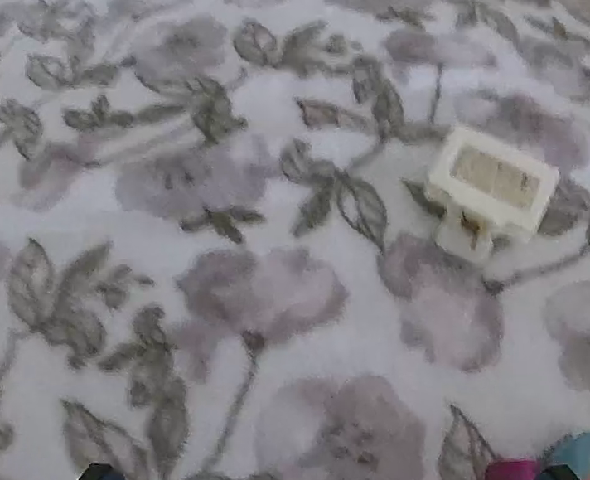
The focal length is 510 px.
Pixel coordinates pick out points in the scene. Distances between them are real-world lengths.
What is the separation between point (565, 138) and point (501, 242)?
73mm

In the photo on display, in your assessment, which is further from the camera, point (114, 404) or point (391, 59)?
point (391, 59)

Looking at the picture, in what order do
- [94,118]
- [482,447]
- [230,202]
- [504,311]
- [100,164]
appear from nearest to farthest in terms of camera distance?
[482,447]
[504,311]
[230,202]
[100,164]
[94,118]

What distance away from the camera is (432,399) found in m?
0.179

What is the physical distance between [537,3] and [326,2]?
0.505 ft

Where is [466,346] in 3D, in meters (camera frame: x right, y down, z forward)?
(0.068, 0.041, 0.189)

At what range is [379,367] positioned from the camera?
0.187 m

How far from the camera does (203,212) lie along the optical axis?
0.745 feet

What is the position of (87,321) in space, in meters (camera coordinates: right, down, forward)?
(-0.090, 0.032, 0.206)

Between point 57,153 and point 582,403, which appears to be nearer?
point 582,403

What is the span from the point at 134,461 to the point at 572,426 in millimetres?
171

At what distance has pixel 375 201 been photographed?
22.7 centimetres

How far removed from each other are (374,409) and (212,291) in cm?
8.1

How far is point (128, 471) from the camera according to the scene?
17.1cm

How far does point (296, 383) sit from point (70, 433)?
0.094 m

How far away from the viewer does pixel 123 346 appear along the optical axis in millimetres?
199

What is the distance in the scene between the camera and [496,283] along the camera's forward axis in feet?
0.663

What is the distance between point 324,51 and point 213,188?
0.117 meters

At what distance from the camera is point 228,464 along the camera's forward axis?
17.1 centimetres

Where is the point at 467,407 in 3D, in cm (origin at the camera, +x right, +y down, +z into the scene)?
(6.5, 6.2, 17.6)

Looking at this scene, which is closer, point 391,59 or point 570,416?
point 570,416

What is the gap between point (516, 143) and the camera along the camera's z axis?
0.235m

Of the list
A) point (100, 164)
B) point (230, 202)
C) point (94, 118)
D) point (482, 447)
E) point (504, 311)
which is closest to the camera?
point (482, 447)
